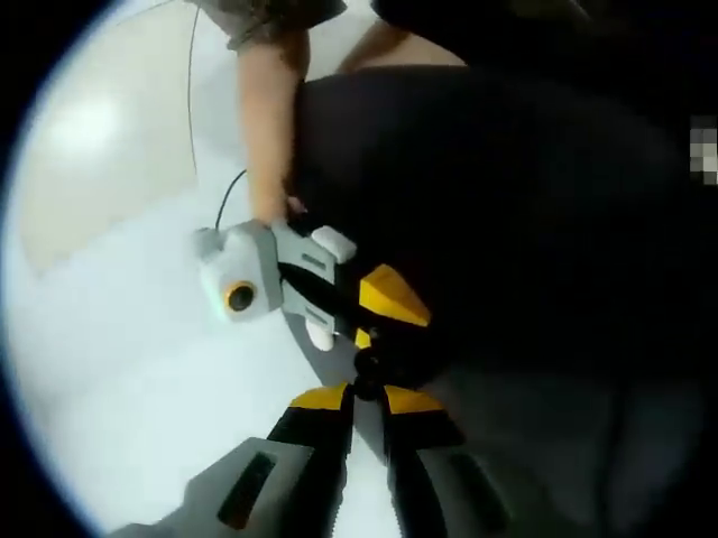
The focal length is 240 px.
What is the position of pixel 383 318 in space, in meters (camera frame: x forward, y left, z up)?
(0.158, -0.011, -0.029)

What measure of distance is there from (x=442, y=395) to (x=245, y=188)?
65.4 centimetres

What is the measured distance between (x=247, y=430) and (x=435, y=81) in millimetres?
773

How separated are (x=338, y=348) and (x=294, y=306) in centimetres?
15.9

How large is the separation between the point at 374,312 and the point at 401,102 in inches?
5.11

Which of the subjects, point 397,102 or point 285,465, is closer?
point 285,465

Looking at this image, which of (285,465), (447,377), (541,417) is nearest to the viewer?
(285,465)

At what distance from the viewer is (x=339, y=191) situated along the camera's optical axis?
0.622ft

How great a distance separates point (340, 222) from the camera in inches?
8.18

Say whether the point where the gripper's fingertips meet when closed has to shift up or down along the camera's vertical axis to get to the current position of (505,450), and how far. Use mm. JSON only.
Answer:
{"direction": "down", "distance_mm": 76}

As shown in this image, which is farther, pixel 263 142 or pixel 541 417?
pixel 263 142

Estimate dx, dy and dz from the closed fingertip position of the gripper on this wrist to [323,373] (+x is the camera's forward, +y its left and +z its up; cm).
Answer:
(43.5, 10.5, -19.7)

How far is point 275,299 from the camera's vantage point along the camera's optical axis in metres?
0.204

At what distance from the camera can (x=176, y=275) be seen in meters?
0.539

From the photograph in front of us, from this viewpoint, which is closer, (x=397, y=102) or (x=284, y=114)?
(x=397, y=102)

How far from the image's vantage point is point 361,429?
475 millimetres

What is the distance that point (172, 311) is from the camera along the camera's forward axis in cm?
57.5

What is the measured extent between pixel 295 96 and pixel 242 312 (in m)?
0.222

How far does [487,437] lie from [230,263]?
0.232 metres

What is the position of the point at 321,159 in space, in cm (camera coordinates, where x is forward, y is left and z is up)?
(19.8, 4.2, 10.8)

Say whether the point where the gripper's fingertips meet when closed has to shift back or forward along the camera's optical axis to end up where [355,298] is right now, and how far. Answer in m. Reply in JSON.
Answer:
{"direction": "forward", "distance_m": 0.035}

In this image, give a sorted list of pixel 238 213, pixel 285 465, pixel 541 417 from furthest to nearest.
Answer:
pixel 238 213 → pixel 541 417 → pixel 285 465

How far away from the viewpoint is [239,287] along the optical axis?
164 millimetres

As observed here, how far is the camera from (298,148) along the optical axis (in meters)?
0.231

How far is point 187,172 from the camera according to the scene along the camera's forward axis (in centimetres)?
42.3

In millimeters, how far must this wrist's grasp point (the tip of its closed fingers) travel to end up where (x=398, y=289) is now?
54

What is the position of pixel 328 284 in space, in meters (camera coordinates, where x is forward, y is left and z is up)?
(0.192, 0.031, -0.007)
